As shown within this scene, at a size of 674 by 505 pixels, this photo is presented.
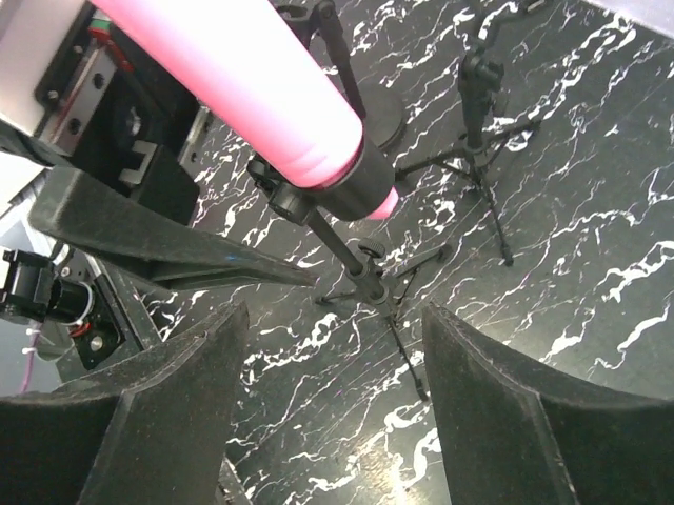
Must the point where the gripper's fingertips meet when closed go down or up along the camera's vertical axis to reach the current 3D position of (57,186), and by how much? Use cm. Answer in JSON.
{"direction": "up", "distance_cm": 4.2}

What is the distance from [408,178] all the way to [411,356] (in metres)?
0.217

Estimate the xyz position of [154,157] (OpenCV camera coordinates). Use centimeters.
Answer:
(-8.2, -4.5, 18.5)

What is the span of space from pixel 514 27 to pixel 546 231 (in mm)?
292

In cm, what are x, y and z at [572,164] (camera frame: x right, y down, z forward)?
(26.2, -10.3, 45.6)

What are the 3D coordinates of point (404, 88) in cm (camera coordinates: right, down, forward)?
(9.2, -23.0, 56.3)

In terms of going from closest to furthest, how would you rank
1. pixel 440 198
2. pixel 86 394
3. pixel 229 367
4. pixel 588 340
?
pixel 86 394 → pixel 229 367 → pixel 588 340 → pixel 440 198

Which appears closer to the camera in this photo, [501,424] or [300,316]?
[501,424]

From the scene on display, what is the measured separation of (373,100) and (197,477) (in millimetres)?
533

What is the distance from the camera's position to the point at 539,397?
6.6 cm

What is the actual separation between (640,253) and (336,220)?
33.0 cm

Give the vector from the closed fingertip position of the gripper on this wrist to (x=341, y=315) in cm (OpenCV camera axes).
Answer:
(0.6, 4.9, 33.5)

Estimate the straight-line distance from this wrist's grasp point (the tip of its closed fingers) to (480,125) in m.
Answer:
0.291

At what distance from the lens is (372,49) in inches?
23.81

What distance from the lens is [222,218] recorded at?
59.0 cm

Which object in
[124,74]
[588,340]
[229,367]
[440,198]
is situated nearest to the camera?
[229,367]

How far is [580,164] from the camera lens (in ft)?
1.487

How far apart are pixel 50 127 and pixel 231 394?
11.2 centimetres

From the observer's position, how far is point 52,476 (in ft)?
0.173

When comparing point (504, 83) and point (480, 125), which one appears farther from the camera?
point (504, 83)

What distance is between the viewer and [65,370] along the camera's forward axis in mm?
590

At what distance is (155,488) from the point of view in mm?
75

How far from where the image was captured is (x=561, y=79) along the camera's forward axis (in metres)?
0.494

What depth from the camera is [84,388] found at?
72mm

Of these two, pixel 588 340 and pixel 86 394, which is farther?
pixel 588 340

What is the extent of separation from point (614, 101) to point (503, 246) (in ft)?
0.708

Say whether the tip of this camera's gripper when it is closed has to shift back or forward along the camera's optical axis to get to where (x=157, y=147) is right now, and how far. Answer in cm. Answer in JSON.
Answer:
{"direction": "forward", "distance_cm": 3.7}
